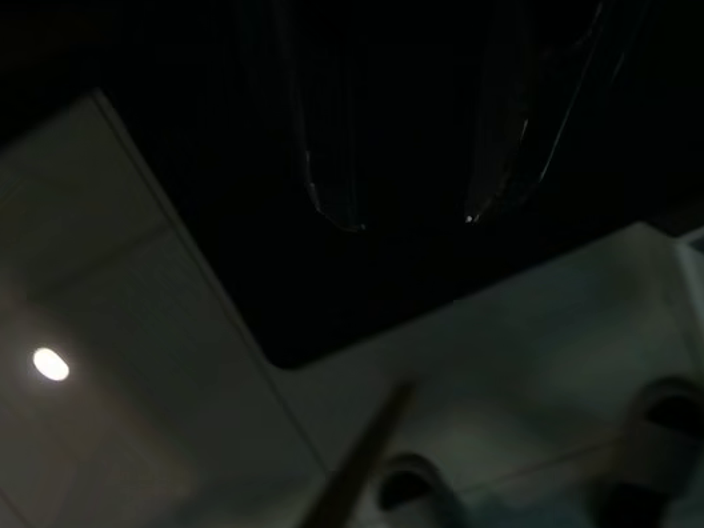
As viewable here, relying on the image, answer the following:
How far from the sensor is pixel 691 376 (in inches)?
26.24

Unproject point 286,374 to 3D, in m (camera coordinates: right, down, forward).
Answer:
(-0.093, 0.157, 0.759)

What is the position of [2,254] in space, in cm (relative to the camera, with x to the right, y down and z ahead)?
(-53.1, -1.4, 82.8)

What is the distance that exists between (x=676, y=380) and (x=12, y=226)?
3.143 ft

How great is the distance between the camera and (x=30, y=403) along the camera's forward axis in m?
0.859

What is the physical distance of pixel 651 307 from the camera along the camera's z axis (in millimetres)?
640

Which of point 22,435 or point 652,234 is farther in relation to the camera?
point 22,435

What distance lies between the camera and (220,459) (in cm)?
83.3

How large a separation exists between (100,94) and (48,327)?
1.263 ft

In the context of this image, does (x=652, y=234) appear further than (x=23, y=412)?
No

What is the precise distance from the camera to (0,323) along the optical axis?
84.5 centimetres

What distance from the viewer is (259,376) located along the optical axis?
0.771m

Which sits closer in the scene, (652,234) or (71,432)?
(652,234)

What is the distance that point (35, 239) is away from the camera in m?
0.809

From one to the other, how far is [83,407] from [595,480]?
2.591 ft

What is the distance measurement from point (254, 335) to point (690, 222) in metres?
0.550

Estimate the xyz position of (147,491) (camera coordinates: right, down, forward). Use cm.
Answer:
(-33.5, 37.3, 86.9)

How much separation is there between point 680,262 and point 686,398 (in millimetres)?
202

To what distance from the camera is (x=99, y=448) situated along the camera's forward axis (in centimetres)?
85.9

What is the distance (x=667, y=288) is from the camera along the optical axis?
619 mm

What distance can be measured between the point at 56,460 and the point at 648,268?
36.58 inches
